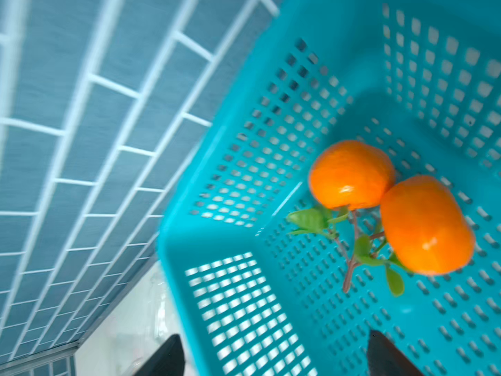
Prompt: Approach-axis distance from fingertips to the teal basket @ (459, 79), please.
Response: 9.0 cm

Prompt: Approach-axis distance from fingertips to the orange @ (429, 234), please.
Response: 5.0 cm

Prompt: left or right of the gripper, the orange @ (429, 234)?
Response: right

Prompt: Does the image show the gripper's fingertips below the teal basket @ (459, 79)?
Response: yes

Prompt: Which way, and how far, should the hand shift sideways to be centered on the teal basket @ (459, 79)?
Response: right by 10.8 cm

